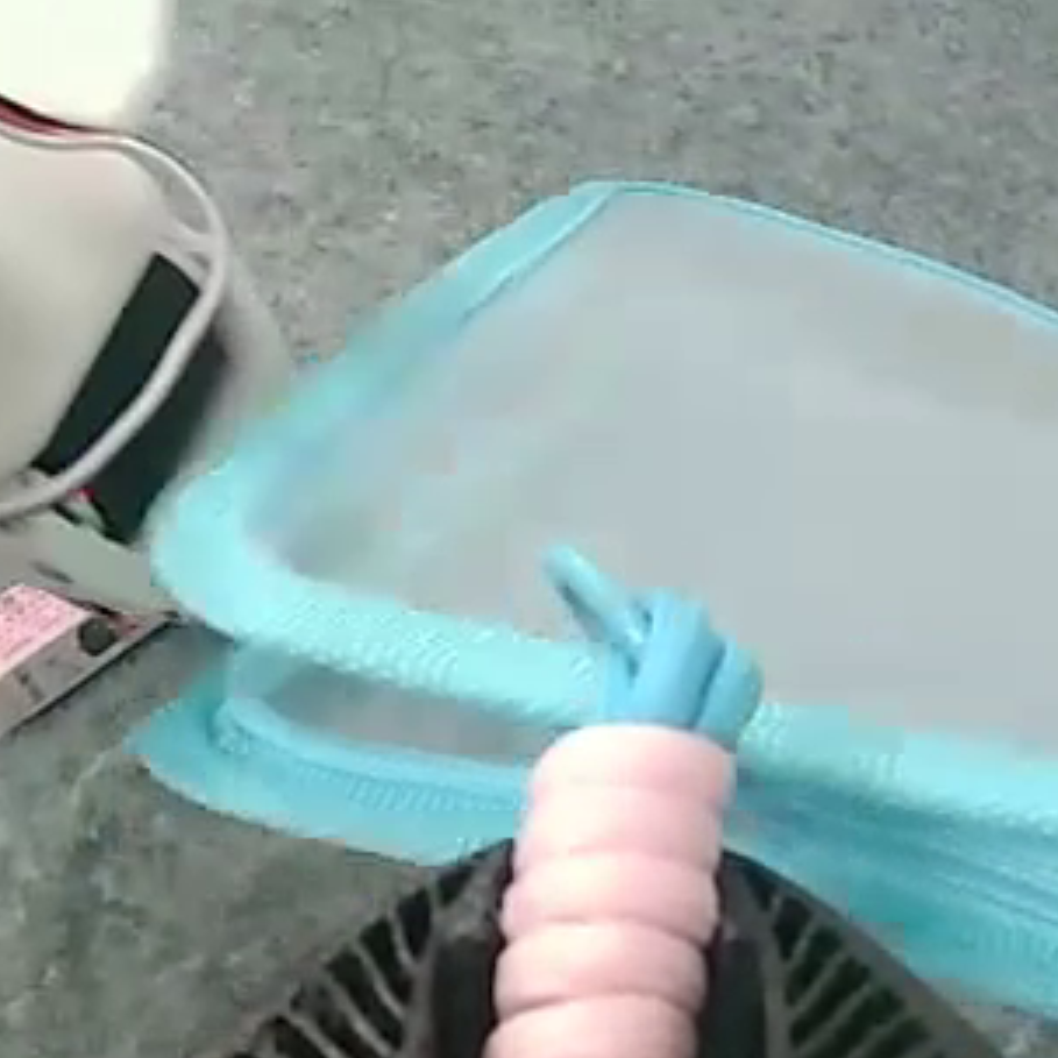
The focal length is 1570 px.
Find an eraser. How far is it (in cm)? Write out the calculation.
Location: (26, 644)
Edges: (10, 588), (77, 686)
Apparent size = sqrt((77 - 10)^2 + (686 - 588)^2) = 119 px
Actual size: about 2.3 cm
Depth = focal length * actual size / apparent size = 1570 * 2.3 / 119 = 30.3 cm
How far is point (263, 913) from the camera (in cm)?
28.3
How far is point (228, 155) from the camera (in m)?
0.398
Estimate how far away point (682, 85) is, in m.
0.413
